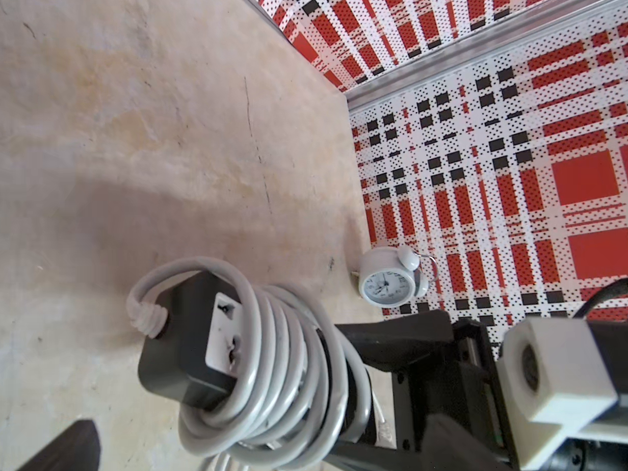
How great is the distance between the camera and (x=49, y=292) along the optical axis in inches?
6.41

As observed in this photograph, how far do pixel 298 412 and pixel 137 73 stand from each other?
0.245 metres

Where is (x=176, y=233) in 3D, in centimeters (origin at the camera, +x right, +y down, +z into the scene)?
(-10.7, -0.1, 25.2)

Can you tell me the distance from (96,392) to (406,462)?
6.68 inches

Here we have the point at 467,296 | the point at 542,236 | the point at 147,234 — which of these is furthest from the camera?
the point at 467,296

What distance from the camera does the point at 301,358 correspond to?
0.538ft

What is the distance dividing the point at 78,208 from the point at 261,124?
0.247 metres

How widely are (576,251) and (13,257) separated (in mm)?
748

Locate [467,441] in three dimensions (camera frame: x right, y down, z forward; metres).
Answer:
(0.036, 0.047, 0.089)

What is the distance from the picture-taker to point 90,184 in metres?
0.195

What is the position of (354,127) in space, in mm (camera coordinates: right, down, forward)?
(83, -224, 795)

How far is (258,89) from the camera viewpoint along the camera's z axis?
1.332 ft

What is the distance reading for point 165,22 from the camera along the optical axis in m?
0.281

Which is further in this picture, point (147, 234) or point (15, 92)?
point (147, 234)

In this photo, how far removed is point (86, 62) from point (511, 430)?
0.326 m

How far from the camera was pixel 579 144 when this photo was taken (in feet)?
2.093

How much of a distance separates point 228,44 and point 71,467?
1.247 ft

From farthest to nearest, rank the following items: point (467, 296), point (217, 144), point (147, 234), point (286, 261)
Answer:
1. point (467, 296)
2. point (286, 261)
3. point (217, 144)
4. point (147, 234)

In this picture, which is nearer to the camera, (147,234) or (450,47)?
(147,234)

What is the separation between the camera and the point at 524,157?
0.668 m

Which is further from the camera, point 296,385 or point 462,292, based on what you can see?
point 462,292

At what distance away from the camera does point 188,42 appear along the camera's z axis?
30.3cm

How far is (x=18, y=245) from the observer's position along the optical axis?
0.504ft
